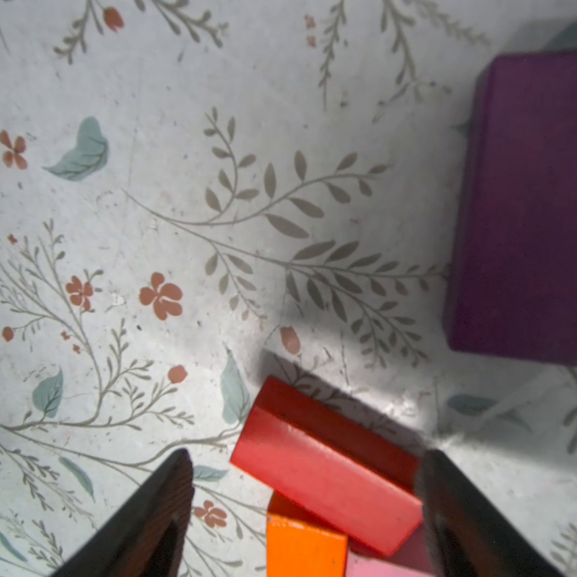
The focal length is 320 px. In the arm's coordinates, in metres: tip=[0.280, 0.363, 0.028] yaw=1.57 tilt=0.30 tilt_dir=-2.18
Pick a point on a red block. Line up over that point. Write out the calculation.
Red block: at (327, 480)
Going straight down, the gripper lands at: (316, 456)
Offset right in the picture ≈ 0.004 m
Offset up in the picture ≈ -0.007 m
Picture right, in the arm's axes = (cos(yaw), sin(yaw)) = (cos(1.57), sin(1.57)) = (0.001, 1.000)
Picture up, in the arm's axes = (-sin(yaw), cos(yaw)) = (-1.000, 0.001)
Move = offset right · picture right + offset up · picture up = 0.004 · (0.001, 1.000) + (-0.007) · (-1.000, 0.001) = (0.007, 0.004) m
New position = tip + move = (0.280, 0.363) + (0.007, 0.004) = (0.287, 0.367) m
Length of the move = √(0.007² + 0.004²) = 0.008 m
Lined up before moving (within 0.02 m)? 0.008 < 0.02, so yes
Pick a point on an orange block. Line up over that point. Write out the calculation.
Orange block: at (306, 546)
Going straight down, the gripper lands at: (316, 456)
Offset right in the picture ≈ -0.004 m
Offset up in the picture ≈ -0.039 m
Picture right, in the arm's axes = (cos(yaw), sin(yaw)) = (cos(1.57), sin(1.57)) = (0.001, 1.000)
Picture up, in the arm's axes = (-sin(yaw), cos(yaw)) = (-1.000, 0.001)
Move = offset right · picture right + offset up · picture up = -0.004 · (0.001, 1.000) + (-0.039) · (-1.000, 0.001) = (0.039, -0.004) m
New position = tip + move = (0.280, 0.363) + (0.039, -0.004) = (0.319, 0.359) m
Length of the move = √(0.039² + (-0.004)²) = 0.039 m
Lined up before moving (within 0.02 m)? 0.039 ≥ 0.02, so no
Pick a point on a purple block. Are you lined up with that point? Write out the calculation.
Purple block: at (552, 200)
Going straight down, the gripper lands at: (316, 456)
Offset right in the picture ≈ 0.048 m
Offset up in the picture ≈ 0.073 m
Picture right, in the arm's axes = (cos(yaw), sin(yaw)) = (cos(1.57), sin(1.57)) = (0.001, 1.000)
Picture up, in the arm's axes = (-sin(yaw), cos(yaw)) = (-1.000, 0.001)
Move = offset right · picture right + offset up · picture up = 0.048 · (0.001, 1.000) + 0.073 · (-1.000, 0.001) = (-0.073, 0.048) m
New position = tip + move = (0.280, 0.363) + (-0.073, 0.048) = (0.207, 0.411) m
Length of the move = √((-0.073)² + 0.048²) = 0.087 m
Lined up (within 0.02 m)? 0.087 ≥ 0.02, so no
